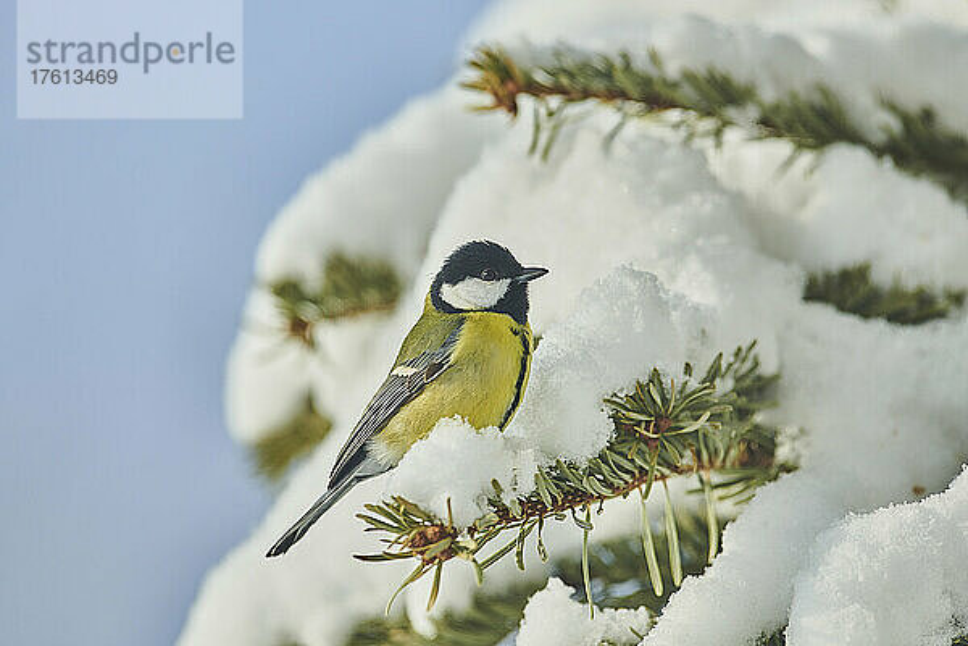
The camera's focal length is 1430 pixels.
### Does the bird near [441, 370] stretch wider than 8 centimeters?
no

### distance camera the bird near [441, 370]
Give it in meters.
0.484 meters

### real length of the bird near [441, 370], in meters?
0.128 meters

